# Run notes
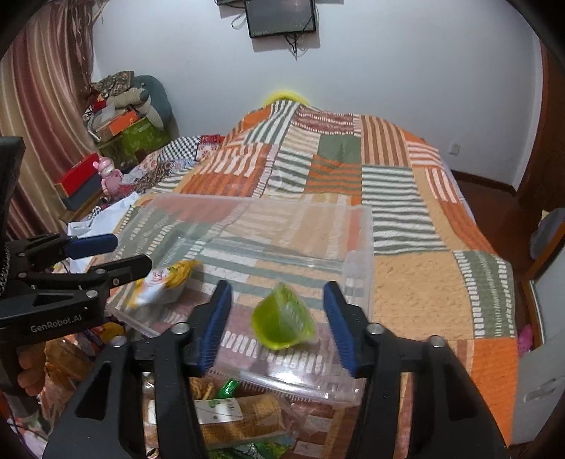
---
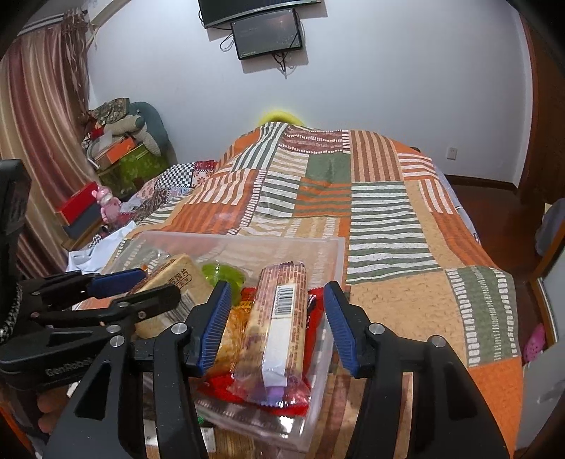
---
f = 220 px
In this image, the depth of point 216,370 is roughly 5.6 inches.
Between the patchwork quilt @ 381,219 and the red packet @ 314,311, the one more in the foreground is the red packet.
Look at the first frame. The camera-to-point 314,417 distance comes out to 4.9 inches.
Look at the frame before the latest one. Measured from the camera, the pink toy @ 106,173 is 30.6 inches away.
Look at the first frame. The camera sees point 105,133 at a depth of 40.6 inches.
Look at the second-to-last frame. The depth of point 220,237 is 11.0 inches.
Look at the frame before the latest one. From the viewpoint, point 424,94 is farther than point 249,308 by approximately 29.2 inches.
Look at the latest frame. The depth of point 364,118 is 46.6 inches.
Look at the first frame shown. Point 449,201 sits 13.0 inches from the camera.
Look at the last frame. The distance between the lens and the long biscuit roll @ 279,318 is 5.9 inches.
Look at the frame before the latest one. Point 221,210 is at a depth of 9.3 inches.
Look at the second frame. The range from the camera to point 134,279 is 6.1 inches.
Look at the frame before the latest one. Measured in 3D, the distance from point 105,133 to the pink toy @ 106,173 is 23.5 inches.
